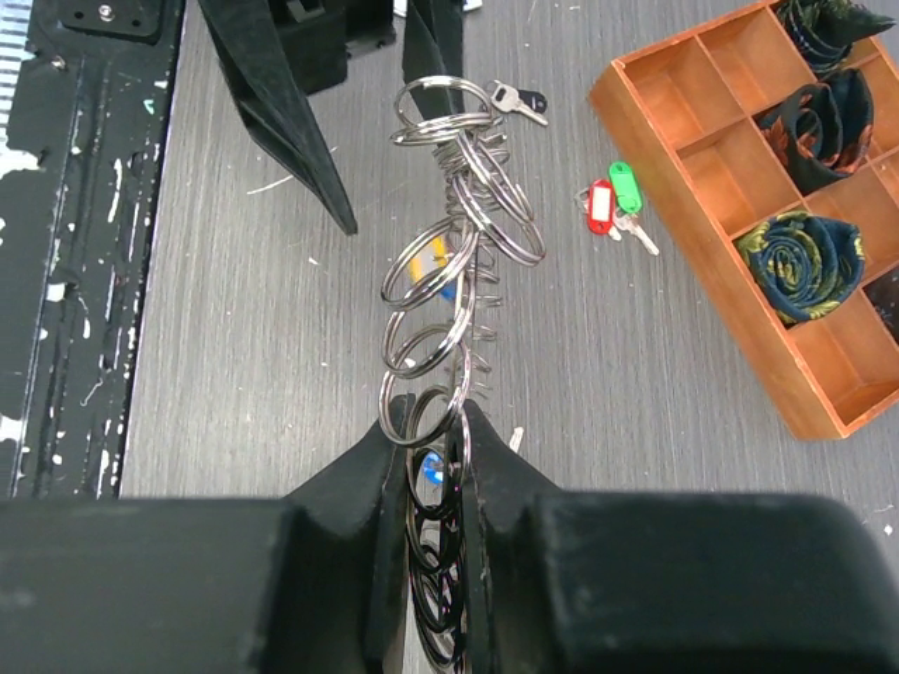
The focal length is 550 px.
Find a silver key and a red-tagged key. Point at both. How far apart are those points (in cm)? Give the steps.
Silver key: at (503, 98), depth ≈ 47.0 cm
Red-tagged key: at (600, 207), depth ≈ 46.4 cm
Difference across the image ≈ 12.4 cm
Depth difference = 47.0 − 46.4 = 0.6 cm
Total distance = √(difference across the image² + depth difference²) = √(12.4² + 0.6²) = 12.4 cm
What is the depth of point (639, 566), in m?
0.032
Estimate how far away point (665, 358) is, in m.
0.451
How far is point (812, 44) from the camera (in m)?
0.477
